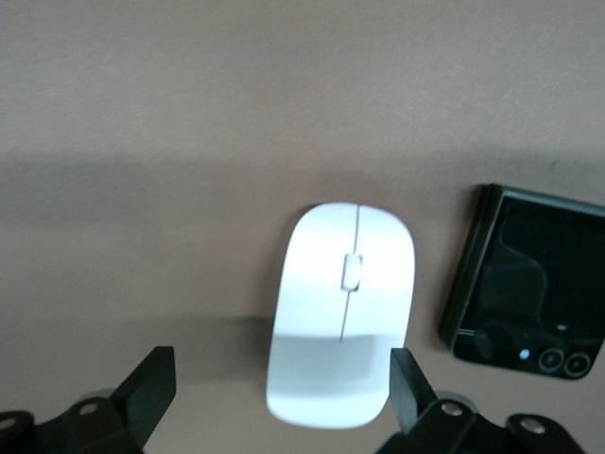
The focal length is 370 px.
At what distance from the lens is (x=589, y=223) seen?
0.15 m

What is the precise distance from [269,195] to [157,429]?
0.14 m

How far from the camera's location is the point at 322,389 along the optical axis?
0.525ft

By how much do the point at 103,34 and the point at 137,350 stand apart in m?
0.14

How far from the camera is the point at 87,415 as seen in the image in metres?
0.11

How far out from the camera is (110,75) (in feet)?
0.49

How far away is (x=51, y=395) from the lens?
0.594ft

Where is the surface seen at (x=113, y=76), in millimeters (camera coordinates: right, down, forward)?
(-78, -63, 148)

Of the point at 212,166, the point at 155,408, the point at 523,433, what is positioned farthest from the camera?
the point at 212,166

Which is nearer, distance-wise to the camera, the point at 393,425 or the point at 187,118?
the point at 187,118

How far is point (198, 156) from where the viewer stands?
156mm

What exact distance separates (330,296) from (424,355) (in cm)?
6.8

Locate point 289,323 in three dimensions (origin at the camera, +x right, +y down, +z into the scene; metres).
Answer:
(-0.007, 0.038, 0.152)

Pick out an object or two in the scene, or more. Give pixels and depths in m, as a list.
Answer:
- mouse (343, 312): 0.151 m

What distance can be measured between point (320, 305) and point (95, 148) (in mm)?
116

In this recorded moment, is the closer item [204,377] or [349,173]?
[349,173]

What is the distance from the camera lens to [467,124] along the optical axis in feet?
0.51

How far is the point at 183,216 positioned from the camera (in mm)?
162
